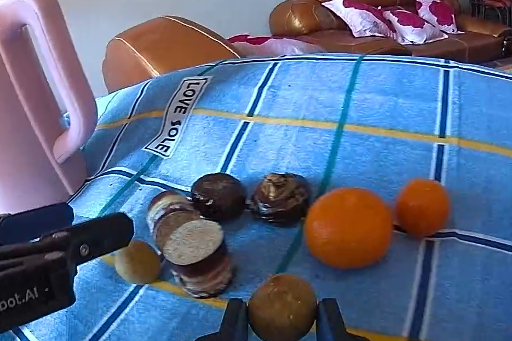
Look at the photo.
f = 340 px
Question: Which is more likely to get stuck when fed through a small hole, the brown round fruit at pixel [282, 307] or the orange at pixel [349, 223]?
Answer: the orange

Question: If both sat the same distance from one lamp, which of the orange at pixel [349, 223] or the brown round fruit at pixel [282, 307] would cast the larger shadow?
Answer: the orange

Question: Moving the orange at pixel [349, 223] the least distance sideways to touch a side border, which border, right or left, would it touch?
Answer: right

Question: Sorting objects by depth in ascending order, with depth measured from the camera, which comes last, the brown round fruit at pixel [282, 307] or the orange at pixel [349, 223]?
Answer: the orange

